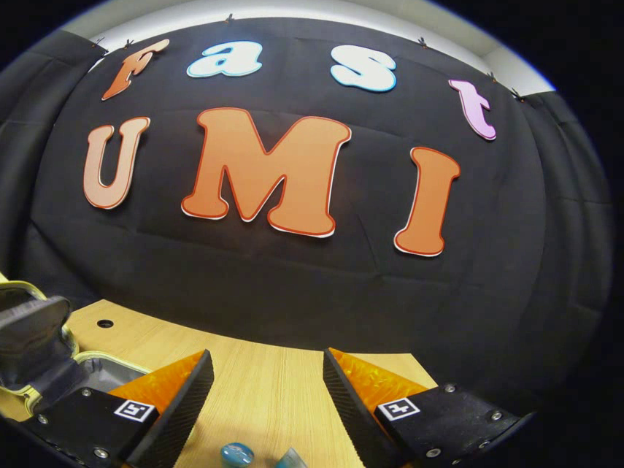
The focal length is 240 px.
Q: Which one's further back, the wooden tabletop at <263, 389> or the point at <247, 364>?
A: point at <247, 364>
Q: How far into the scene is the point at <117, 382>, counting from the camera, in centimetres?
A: 24.1
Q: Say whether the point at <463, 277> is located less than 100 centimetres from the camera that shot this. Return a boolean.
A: true
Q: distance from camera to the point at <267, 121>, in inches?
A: 18.7
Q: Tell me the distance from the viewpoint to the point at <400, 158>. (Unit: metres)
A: 0.501
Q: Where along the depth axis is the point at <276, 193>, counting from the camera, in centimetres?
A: 49.0
